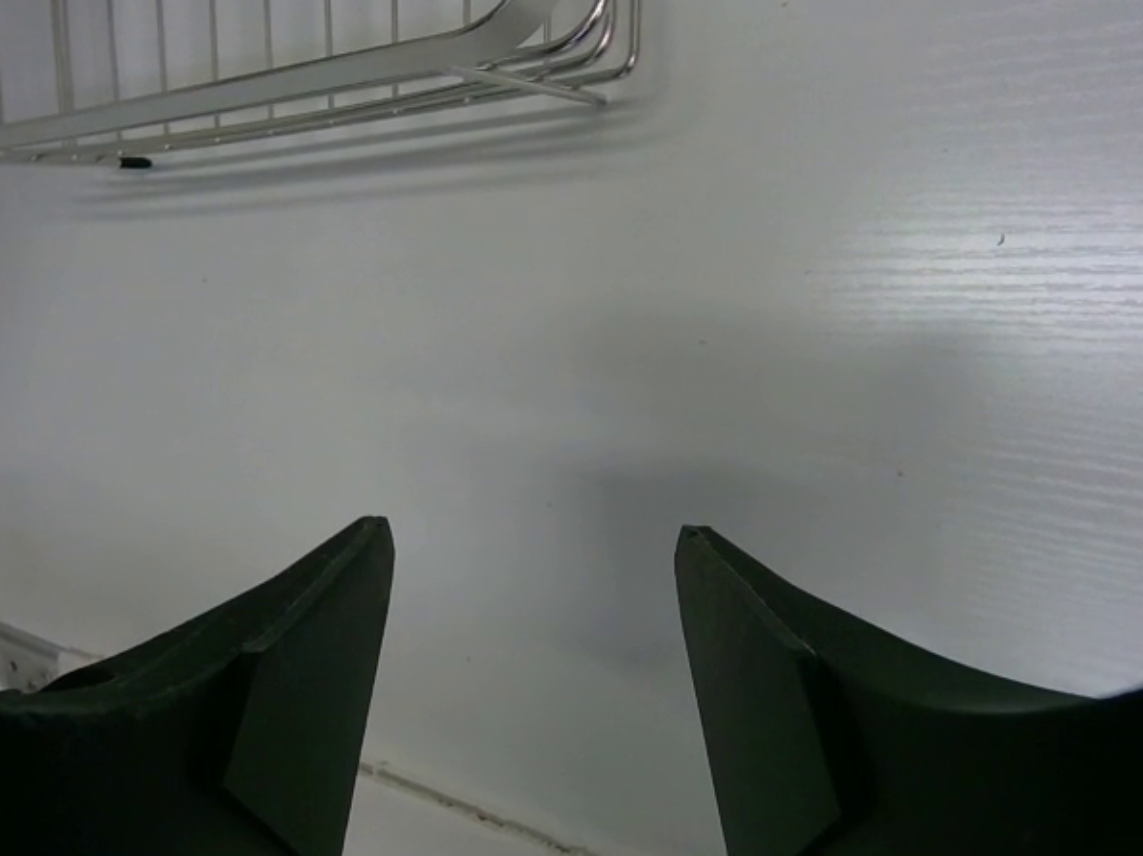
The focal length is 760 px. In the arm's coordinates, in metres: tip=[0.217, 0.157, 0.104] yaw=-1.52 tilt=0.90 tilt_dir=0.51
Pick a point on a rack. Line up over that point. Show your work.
Rack: pixel (87, 4)
Going straight down, the gripper lands at: (700, 473)
Error right in the image ≈ -0.296 m
Error up in the image ≈ 0.210 m
Image right, in the arm's axes = (cos(yaw), sin(yaw)) = (cos(-1.52), sin(-1.52)) = (0.051, -0.999)
Image up, in the arm's axes = (-sin(yaw), cos(yaw)) = (0.999, 0.051)
Move = error right * image right + error up * image up = -0.296 * (0.051, -0.999) + 0.210 * (0.999, 0.051) = (0.195, 0.306) m
Target = tip + move = (0.217, 0.157) + (0.195, 0.306) = (0.412, 0.463) m
Distance to move = sqrt(0.195^2 + 0.306^2) = 0.363 m
Already lined up (within 0.02 m)? 0.363 >= 0.02, so no
